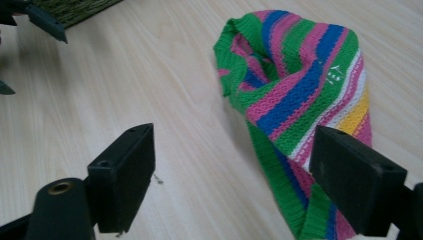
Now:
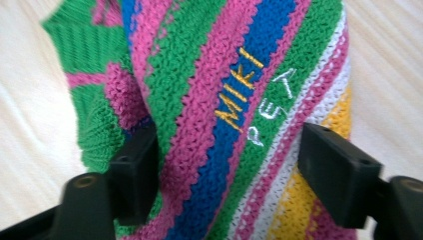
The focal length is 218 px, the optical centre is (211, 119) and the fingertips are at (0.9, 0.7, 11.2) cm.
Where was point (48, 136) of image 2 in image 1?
[198, 101]
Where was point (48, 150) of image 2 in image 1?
[198, 108]
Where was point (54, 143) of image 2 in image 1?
[201, 104]
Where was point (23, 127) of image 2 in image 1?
[186, 97]
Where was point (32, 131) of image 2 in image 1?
[191, 99]
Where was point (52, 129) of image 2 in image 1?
[201, 98]
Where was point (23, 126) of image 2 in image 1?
[186, 96]
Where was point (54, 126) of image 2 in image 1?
[203, 97]
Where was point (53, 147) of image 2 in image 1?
[200, 106]
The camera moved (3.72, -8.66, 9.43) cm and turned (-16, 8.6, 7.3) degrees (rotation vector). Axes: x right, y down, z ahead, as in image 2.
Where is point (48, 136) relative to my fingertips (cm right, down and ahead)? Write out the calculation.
In image 1: (198, 101)
Lens distortion: small
Without the rotation = (198, 101) rotated by (16, -8.6, -7.3) degrees = (156, 40)
Disparity in x = 156 - 48 = 108 px
Pixels from centre = 156 - 211 = -55 px
Depth = (focal length · move right - pixels from centre · move ahead) / disparity = (218 · 3.72 - (-55) · 9.43) / 108 = (810.96 - (-518.65)) / 108 = 1329.61 / 108 = 12.3 cm
Right of the camera = (x - centre x) · depth / focal length = (48 - 211) · 12.3 / 218 = -9.2 cm
Down from the camera = (y - centre y) · depth / focal length = (136 - 119) · 12.3 / 218 = 1.0 cm
From the fingertips = (right, down, depth) - fingertips = (-9.2, 1.0, 12.3) - (0.9, 0.7, 11.2) = (-10.1, 0.3, 1.1) cm
Between the fingers? no
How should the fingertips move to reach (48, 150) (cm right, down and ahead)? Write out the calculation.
In image 1: (198, 108)
Lens distortion: small
Without the rotation = (198, 108) rotated by (16, -8.6, -7.3) degrees = (157, 48)
Disparity in x = 157 - 48 = 109 px
Pixels from centre = 157 - 211 = -54 px
Depth = (focal length · move right - pixels from centre · move ahead) / disparity = (218 · 3.72 - (-54) · 9.43) / 109 = (810.96 - (-509.22)) / 109 = 1320.18 / 109 = 12.1 cm
Right of the camera ≈ -9.2 cm
Down from the camera ≈ 1.7 cm
From the fingertips = (right, down, depth) - fingertips = (-9.2, 1.7, 12.1) - (0.9, 0.7, 11.2) = (-10.1, 1.0, 0.9) cm
Between the fingers? no
